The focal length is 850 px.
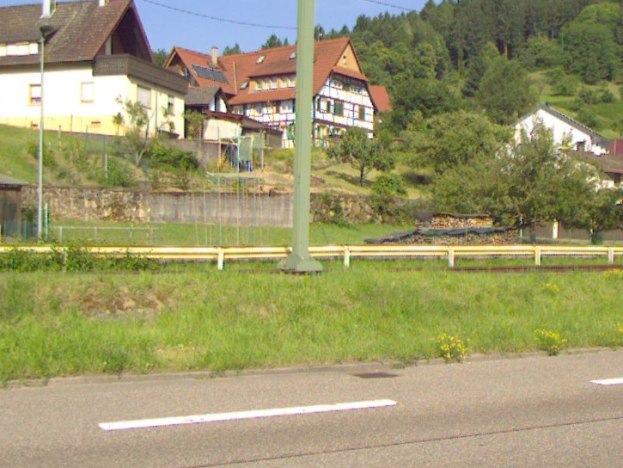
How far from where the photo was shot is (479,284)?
14256mm

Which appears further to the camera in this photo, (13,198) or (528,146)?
(528,146)

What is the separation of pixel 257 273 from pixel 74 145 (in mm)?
33422

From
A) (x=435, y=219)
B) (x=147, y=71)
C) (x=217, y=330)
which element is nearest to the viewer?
(x=217, y=330)

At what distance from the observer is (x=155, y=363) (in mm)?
9219

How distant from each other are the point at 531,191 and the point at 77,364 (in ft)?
112

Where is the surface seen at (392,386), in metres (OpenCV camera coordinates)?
(0.77, 1.39, 7.98)

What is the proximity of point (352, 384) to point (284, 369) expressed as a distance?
3.46ft

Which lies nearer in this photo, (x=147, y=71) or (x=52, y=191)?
(x=52, y=191)

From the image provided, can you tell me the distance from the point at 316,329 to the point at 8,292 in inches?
154

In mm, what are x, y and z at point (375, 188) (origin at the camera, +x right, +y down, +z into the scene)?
(3949, -2676, 52249)

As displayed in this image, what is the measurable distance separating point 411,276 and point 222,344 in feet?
15.2

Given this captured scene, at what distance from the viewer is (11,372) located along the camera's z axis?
8.17m

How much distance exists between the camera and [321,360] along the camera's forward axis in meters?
9.66

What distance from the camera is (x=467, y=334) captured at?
11907 millimetres

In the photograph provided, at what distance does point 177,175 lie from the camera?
144 ft

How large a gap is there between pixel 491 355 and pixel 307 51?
5.93 m

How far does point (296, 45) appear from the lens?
45.3ft

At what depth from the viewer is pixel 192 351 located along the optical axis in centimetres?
969

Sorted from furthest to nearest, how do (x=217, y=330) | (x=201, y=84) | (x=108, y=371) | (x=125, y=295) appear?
(x=201, y=84) → (x=125, y=295) → (x=217, y=330) → (x=108, y=371)

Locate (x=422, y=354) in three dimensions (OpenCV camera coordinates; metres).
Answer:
(1.41, 1.47, 10.76)

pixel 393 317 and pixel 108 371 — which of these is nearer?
pixel 108 371

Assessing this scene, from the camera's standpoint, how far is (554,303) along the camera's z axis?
1408 cm
